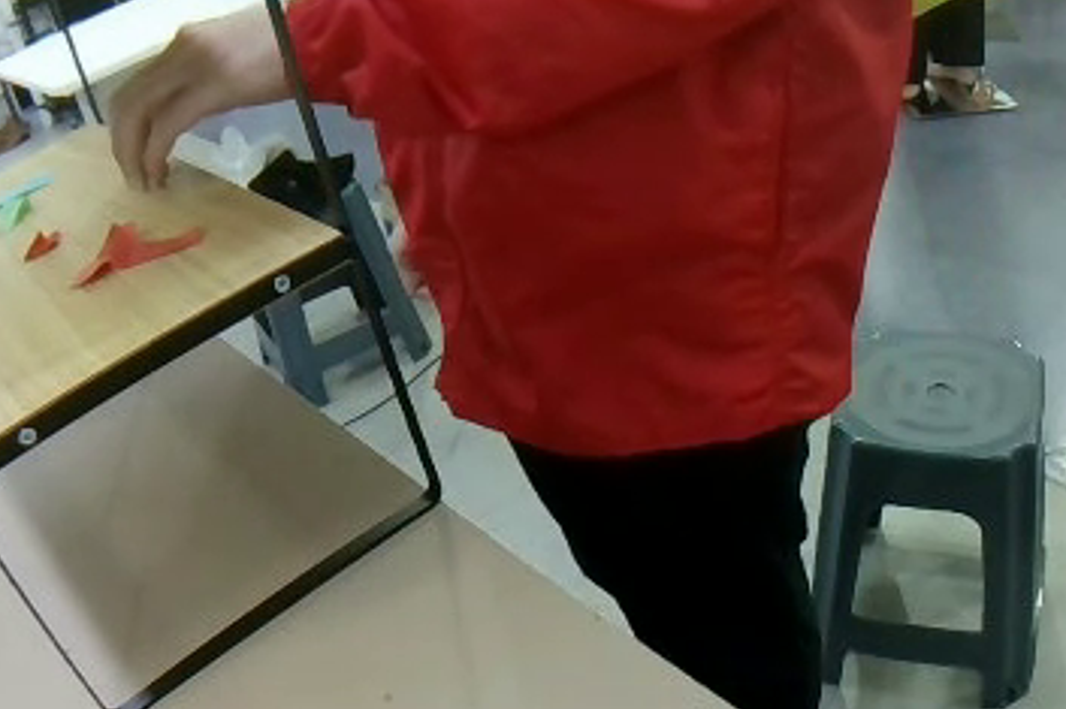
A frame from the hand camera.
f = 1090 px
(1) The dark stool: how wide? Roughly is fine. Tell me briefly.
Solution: I'd put it at 1 foot.
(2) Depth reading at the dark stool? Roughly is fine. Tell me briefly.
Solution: That's 4 feet.
